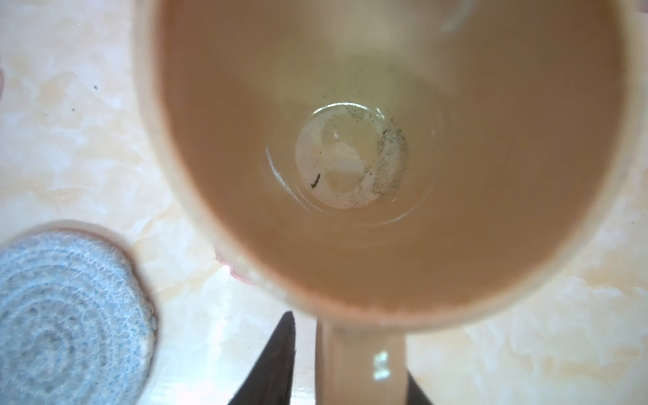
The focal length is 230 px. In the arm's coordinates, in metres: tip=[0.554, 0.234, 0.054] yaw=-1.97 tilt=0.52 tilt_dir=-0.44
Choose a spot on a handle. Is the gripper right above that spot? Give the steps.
Handle: at (361, 371)
Going straight down, the gripper lands at: (323, 292)
Offset right in the image ≈ 0.007 m
Offset up in the image ≈ 0.013 m (measured in the arm's xy plane; from this camera angle, the point appears below the landing spot)
Image right, in the arm's axes = (cos(yaw), sin(yaw)) = (cos(-1.97), sin(-1.97)) = (-0.389, -0.921)
Image up, in the arm's axes = (-sin(yaw), cos(yaw)) = (0.921, -0.389)
Move = offset right × image right + offset up × image up = 0.007 × (-0.389, -0.921) + 0.013 × (0.921, -0.389) = (0.009, -0.012) m
Target = tip + move = (0.554, 0.234) + (0.009, -0.012) = (0.563, 0.222) m
Length of the move = √(0.009² + (-0.012)²) = 0.015 m
Lined up (within 0.02 m)? 0.015 < 0.02, so yes
